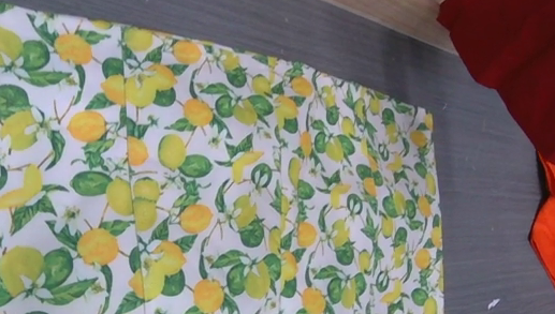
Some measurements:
Looking at the surface at <189, 40> and the surface at <55, 11>, what sits nearer the lens is the surface at <55, 11>.
From the look of it, the surface at <354, 3> is 39.8 centimetres from the camera.
Taking depth into account, the surface at <59, 35> and the surface at <79, 33> are 1.1 centimetres apart.
